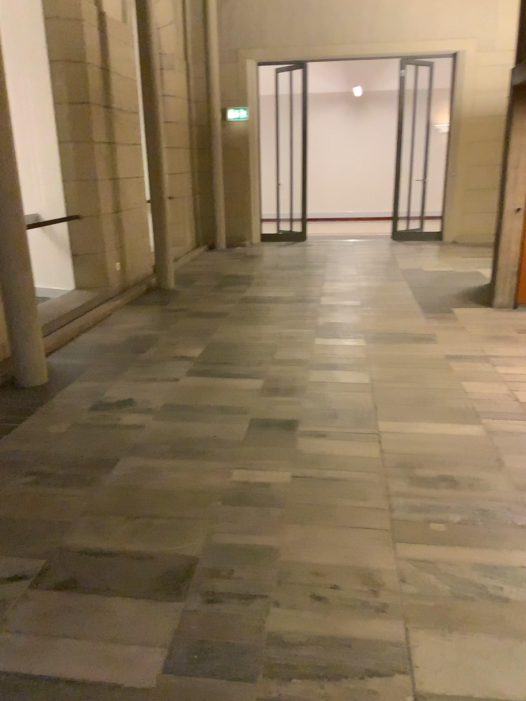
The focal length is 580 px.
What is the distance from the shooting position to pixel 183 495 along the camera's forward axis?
271 cm

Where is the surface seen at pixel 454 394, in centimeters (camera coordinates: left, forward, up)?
(-128, 385, -34)

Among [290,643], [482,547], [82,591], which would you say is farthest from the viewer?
[482,547]

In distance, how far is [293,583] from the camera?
213cm

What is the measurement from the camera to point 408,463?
2.99 metres

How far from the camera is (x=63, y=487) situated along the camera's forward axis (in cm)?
277

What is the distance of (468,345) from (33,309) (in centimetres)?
342

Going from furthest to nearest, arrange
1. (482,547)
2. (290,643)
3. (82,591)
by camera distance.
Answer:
(482,547)
(82,591)
(290,643)

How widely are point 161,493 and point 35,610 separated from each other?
0.82 meters

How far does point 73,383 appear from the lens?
4.09 metres

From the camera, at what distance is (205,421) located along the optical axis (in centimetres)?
347

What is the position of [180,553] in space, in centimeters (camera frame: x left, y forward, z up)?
(32, 231, -83)

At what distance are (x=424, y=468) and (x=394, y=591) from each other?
3.12 ft

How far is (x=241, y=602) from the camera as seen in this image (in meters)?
2.04

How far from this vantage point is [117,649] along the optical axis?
1845mm

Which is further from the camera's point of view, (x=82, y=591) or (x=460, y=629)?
(x=82, y=591)

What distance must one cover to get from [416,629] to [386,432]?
1.48 metres

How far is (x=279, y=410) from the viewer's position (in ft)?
11.9

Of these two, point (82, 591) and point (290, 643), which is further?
point (82, 591)

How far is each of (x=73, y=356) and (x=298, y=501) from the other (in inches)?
106

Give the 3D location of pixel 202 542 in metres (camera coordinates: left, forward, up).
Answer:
(0.24, 2.37, -0.81)

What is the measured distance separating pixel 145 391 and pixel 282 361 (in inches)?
43.7
